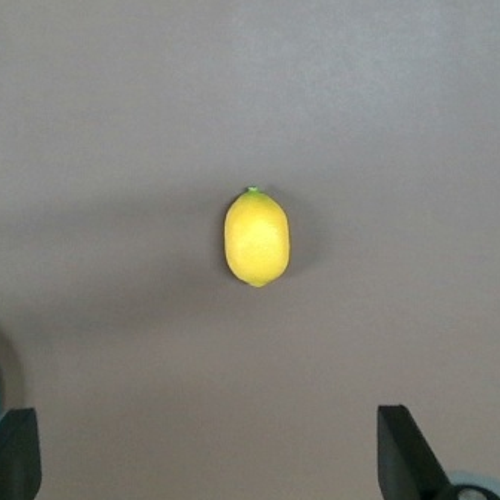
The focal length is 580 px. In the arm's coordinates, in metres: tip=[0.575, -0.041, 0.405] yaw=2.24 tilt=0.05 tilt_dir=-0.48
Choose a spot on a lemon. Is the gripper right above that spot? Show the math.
Lemon: at (255, 223)
Spot straight below the gripper: (250, 217)
Offset right in the image ≈ 0.004 m
Offset up in the image ≈ -0.006 m
Image right, in the arm's axes = (cos(yaw), sin(yaw)) = (cos(2.24), sin(2.24)) = (-0.620, 0.784)
Image up, in the arm's axes = (-sin(yaw), cos(yaw)) = (-0.784, -0.620)
Move = offset right × image right + offset up × image up = 0.004 × (-0.620, 0.784) + (-0.006) × (-0.784, -0.620) = (0.002, 0.007) m
Goal = tip + move = (0.575, -0.041) + (0.002, 0.007) = (0.577, -0.034) m
Length of the move = √(0.002² + 0.007²) = 0.007 m
Lined up (within 0.02 m)? 0.007 < 0.02, so yes
